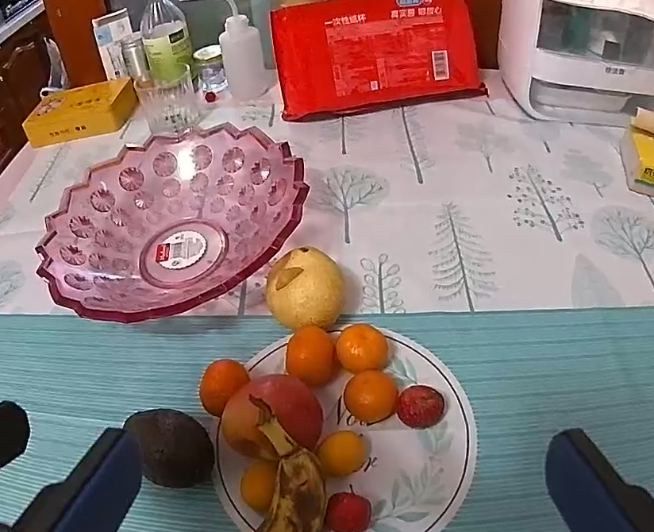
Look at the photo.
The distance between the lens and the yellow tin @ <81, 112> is 0.667 m.
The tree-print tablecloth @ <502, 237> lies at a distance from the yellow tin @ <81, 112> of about 0.635 m.
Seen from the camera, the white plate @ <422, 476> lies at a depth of 0.326 m.
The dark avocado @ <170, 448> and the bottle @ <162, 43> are 0.605 m apart.
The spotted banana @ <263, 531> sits 0.275 m from the camera.
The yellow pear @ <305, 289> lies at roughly 0.382 m from the camera.
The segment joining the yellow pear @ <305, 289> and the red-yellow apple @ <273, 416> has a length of 0.119 m.
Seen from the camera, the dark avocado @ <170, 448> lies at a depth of 0.304 m.
